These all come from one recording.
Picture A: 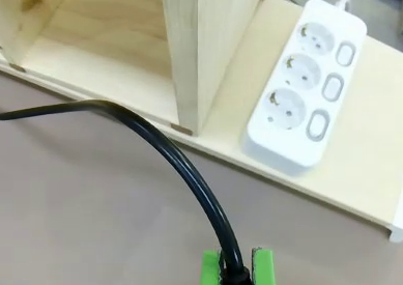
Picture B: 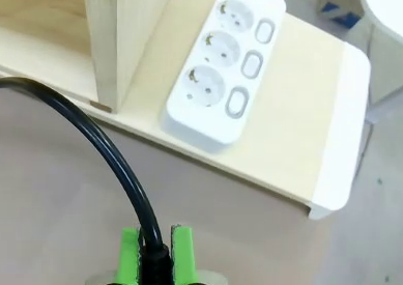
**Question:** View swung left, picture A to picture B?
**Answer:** no

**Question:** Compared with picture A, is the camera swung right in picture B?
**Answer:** yes

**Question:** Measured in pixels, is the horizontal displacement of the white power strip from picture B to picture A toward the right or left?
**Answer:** right

